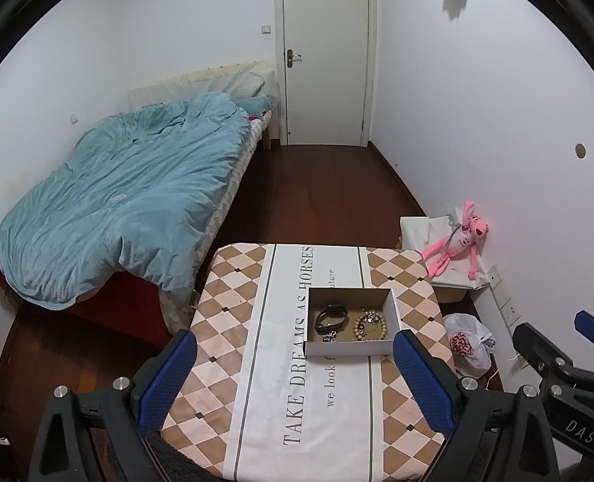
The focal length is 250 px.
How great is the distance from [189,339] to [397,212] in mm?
1699

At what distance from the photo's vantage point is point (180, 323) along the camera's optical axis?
0.592 metres

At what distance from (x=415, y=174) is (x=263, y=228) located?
3.578ft

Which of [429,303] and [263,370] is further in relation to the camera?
[429,303]

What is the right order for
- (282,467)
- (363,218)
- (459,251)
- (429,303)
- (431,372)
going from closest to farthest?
(431,372) < (282,467) < (429,303) < (459,251) < (363,218)

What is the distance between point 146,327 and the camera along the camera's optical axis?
62.9cm

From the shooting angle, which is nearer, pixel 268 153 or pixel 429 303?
pixel 429 303

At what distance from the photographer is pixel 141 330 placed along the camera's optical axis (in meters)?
0.648

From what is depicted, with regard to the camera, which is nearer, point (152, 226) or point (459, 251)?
point (152, 226)

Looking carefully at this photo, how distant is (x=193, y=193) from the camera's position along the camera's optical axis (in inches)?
26.50

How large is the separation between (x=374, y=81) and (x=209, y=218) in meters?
2.257

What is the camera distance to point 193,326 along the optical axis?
1.593 feet

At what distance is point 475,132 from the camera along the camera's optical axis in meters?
0.833

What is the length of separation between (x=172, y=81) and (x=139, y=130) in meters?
0.760

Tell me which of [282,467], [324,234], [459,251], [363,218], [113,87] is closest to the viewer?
[282,467]

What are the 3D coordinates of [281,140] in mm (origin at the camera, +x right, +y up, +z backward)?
(-164, 1070, -2493)

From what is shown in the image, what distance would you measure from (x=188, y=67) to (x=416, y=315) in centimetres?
265.9

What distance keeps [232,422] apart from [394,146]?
6.890 ft

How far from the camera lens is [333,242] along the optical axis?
53.92 inches

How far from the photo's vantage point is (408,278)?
587 millimetres

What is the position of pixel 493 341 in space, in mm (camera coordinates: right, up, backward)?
(758, -365, -669)

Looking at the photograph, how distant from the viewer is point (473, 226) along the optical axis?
84.9 cm

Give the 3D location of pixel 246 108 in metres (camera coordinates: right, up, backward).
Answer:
(-0.390, 1.048, -1.718)
